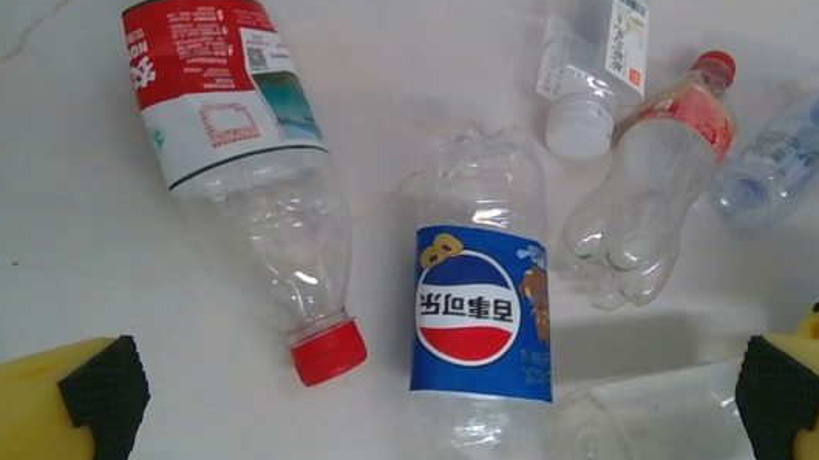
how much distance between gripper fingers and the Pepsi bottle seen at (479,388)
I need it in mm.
186 millimeters in a straight line.
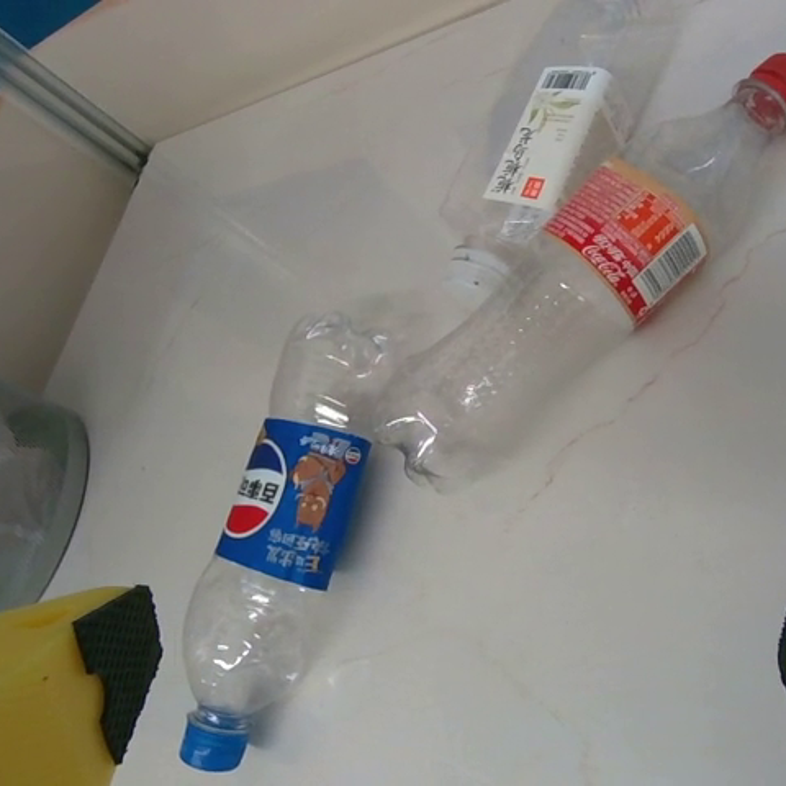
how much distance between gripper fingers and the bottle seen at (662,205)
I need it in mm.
211 millimeters in a straight line.
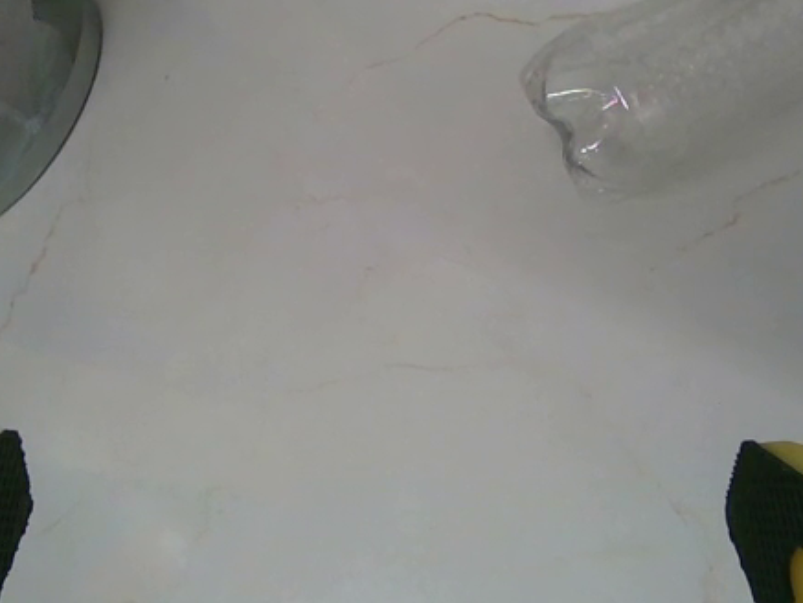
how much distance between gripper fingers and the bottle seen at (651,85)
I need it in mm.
169 millimeters in a straight line.
